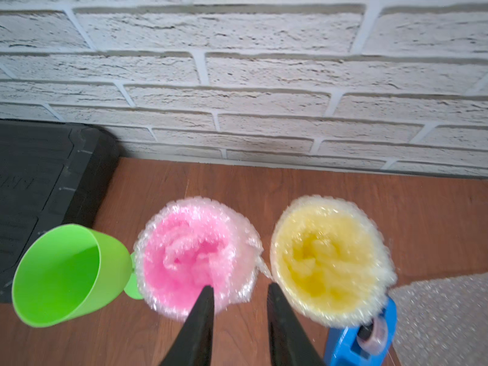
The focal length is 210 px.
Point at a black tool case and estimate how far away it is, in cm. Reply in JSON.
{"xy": [37, 169], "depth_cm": 35.9}
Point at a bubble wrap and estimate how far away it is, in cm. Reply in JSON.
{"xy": [198, 245], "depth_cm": 19.9}
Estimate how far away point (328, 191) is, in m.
0.375
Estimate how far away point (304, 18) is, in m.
0.200
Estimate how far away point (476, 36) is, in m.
0.194
